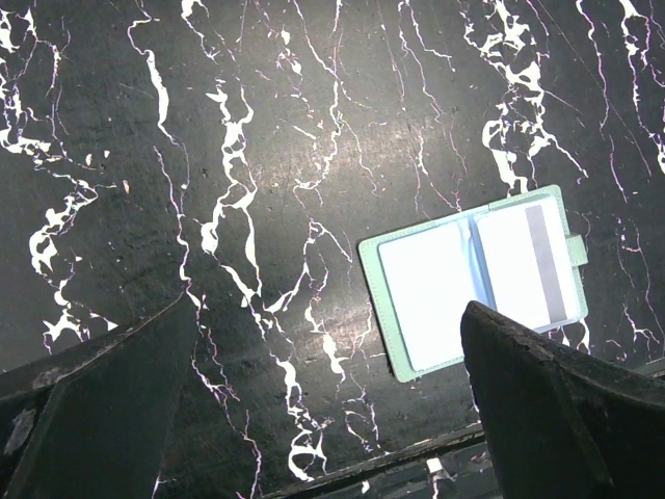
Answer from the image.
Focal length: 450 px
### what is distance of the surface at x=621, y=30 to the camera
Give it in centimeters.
34

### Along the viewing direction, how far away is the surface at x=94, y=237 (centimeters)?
29

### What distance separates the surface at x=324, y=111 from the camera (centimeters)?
31

